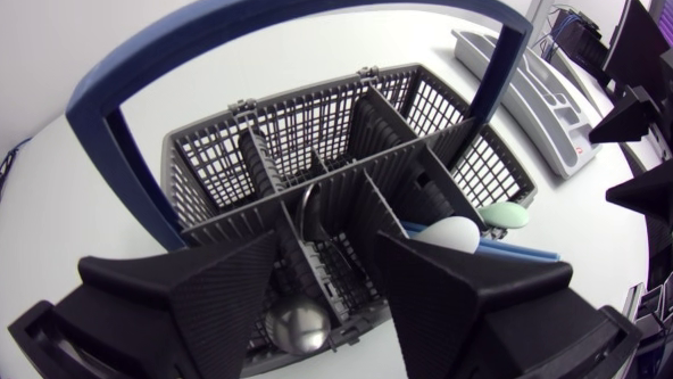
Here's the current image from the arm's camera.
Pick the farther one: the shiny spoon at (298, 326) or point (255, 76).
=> point (255, 76)
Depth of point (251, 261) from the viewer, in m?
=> about 0.08 metres
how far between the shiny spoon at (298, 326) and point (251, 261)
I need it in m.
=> about 0.04 metres
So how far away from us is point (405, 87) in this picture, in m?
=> about 0.22 metres
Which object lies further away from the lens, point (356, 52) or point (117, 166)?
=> point (356, 52)
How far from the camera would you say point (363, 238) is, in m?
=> about 0.19 metres
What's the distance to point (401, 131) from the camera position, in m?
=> about 0.18 metres
